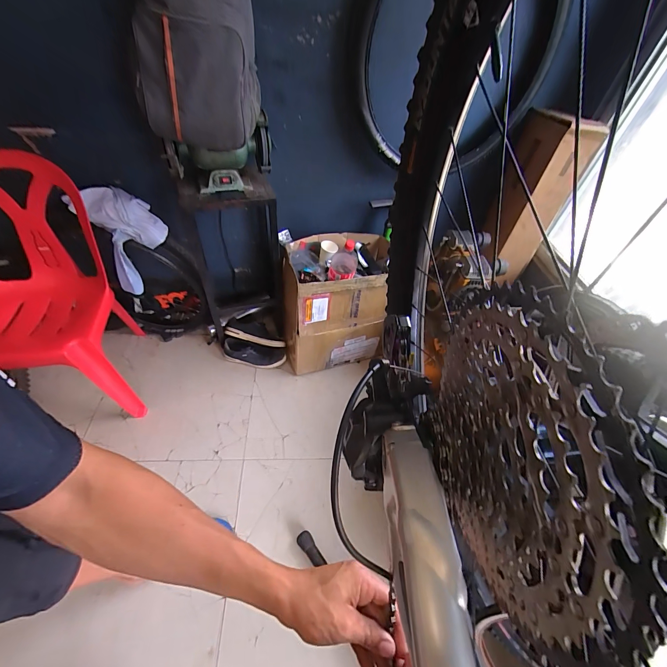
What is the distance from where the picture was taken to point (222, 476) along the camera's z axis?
1.123 metres

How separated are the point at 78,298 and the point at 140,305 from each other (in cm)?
35.3

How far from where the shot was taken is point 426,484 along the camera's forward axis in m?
0.162

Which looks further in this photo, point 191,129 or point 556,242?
point 556,242

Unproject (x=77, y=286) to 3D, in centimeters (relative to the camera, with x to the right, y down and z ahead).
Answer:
(-89.1, -16.2, 112.2)

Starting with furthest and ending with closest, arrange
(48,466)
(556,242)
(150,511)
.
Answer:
(556,242) → (150,511) → (48,466)

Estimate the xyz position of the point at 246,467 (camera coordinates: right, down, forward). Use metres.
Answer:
(-0.313, 0.479, 1.153)

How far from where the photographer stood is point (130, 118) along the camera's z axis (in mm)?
855

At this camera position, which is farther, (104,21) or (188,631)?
(188,631)

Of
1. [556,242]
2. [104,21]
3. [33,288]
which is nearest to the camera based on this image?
[104,21]

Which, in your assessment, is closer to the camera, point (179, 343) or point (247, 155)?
point (247, 155)

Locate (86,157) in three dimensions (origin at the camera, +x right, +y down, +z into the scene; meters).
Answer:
(-0.817, -0.582, 1.069)

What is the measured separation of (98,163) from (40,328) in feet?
1.987

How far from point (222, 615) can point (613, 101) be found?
6.151 ft

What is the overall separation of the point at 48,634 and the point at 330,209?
1500 millimetres

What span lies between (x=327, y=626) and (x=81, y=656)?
0.968 m

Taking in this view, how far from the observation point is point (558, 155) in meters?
1.008

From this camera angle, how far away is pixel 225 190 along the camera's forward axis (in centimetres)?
101.3

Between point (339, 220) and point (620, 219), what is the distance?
1.102 meters

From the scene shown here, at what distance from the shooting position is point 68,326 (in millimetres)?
1163

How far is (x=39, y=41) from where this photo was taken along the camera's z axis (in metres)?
0.817

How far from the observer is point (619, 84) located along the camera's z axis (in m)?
0.941

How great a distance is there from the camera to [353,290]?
1.131 metres
